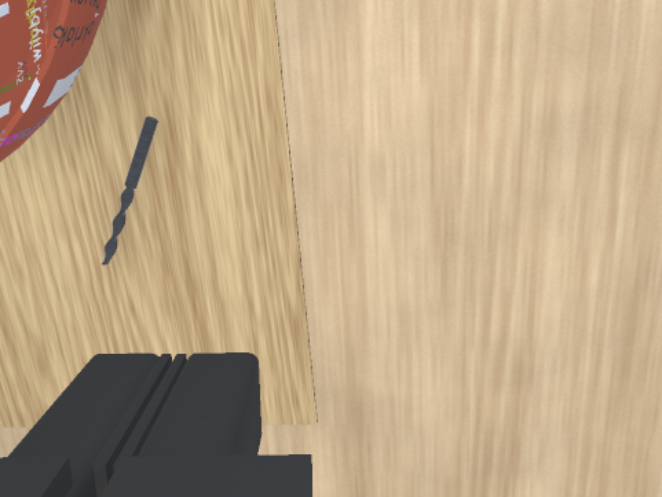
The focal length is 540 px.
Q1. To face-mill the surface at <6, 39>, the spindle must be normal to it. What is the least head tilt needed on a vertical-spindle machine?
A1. ~32 deg

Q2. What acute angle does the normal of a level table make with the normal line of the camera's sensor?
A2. ~23 deg

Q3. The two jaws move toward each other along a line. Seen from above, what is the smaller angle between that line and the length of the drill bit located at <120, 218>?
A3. ~66 deg

